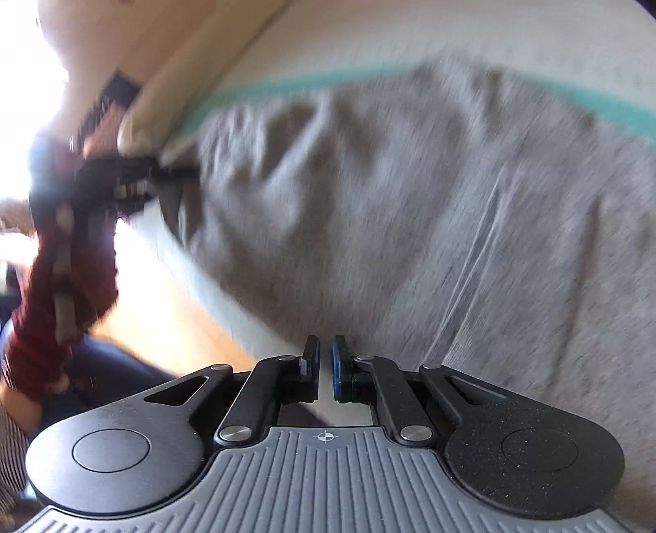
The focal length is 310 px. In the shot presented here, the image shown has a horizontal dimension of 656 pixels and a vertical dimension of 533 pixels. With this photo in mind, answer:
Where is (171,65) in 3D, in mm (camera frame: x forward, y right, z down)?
(446, -314, -443)

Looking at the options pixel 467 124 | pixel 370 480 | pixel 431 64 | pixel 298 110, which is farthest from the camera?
pixel 298 110

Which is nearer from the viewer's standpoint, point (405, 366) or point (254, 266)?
point (405, 366)

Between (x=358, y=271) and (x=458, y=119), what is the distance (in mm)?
157

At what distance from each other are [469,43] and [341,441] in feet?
1.271

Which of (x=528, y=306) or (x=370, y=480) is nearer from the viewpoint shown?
(x=370, y=480)

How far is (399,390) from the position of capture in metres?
0.078

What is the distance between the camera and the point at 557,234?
6.23 inches

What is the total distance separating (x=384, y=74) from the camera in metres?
0.284

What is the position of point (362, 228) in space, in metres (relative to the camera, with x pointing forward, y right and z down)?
(0.243, 0.030, -0.044)

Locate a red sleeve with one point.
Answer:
(49,312)

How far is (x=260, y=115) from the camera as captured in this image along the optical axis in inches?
14.90

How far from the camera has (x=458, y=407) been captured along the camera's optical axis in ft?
0.217

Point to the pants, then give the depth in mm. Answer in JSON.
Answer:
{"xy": [410, 205], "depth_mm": 225}

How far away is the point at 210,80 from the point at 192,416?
62.0 cm

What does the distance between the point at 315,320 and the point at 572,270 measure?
7.85 inches

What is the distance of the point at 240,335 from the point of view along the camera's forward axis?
294 mm

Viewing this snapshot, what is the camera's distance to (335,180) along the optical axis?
0.872 feet

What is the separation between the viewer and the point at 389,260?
0.224 metres
